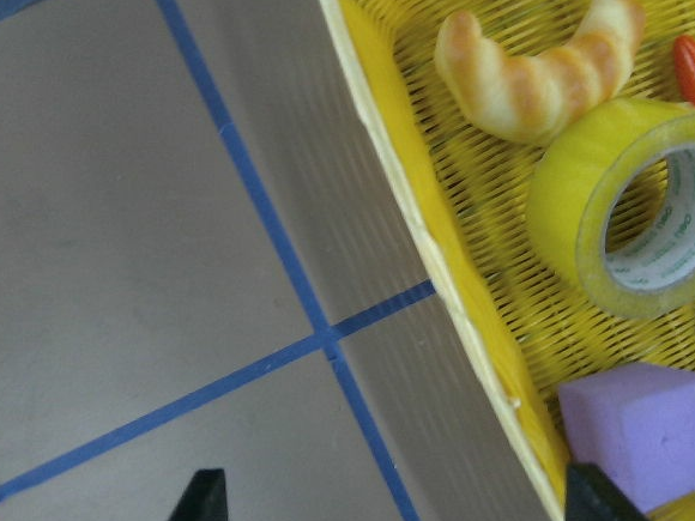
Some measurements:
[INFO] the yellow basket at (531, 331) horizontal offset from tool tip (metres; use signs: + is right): 0.098
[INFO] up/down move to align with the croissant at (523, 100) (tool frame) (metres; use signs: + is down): -0.136
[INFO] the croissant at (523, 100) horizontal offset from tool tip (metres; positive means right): 0.076
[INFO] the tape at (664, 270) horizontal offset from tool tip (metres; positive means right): 0.163
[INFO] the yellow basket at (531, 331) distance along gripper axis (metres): 0.188
